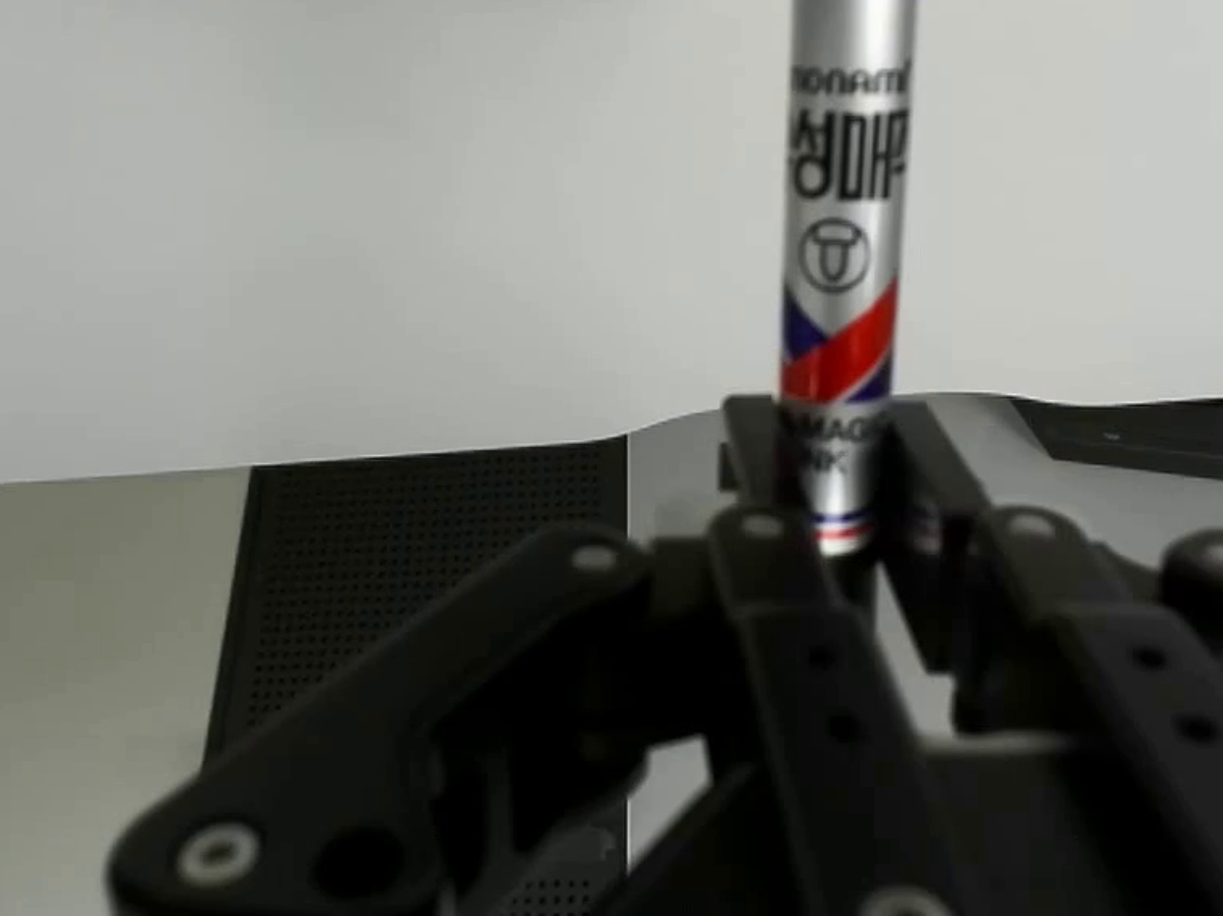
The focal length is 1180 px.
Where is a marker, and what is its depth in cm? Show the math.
Position in the image: (843, 357)
Opposite edges: (787, 150), (908, 157)
Apparent size = √((908 - 787)² + (157 - 150)²) = 121 px
Actual size ≈ 1.5 cm
Distance from the camera = focal length · actual size / apparent size = 1180 · 1.5 / 121 = 14.6 cm
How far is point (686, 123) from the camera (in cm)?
41.2
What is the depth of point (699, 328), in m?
0.537
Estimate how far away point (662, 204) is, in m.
0.454
